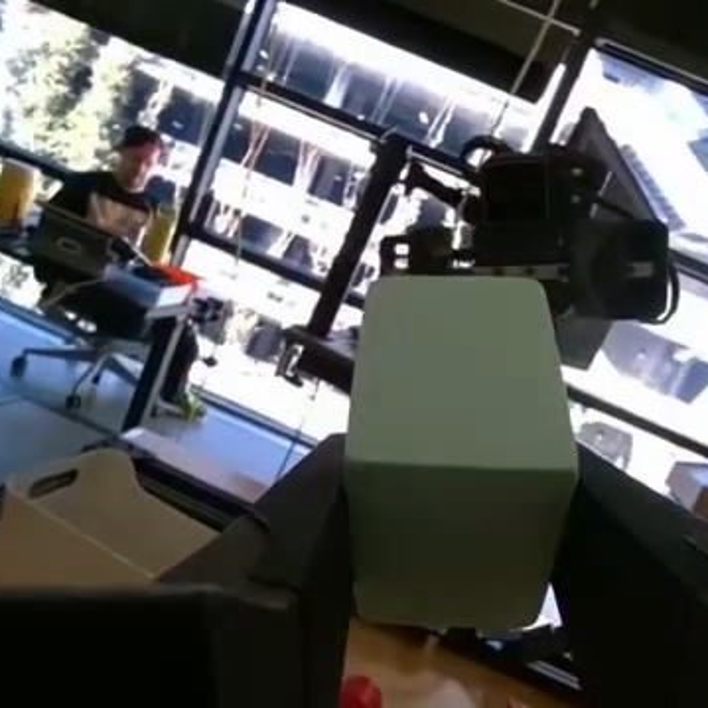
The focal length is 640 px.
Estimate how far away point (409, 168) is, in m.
1.22
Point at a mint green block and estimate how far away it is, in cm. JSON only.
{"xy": [462, 452], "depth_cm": 8.1}
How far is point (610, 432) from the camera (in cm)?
354.2
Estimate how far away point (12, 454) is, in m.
2.39
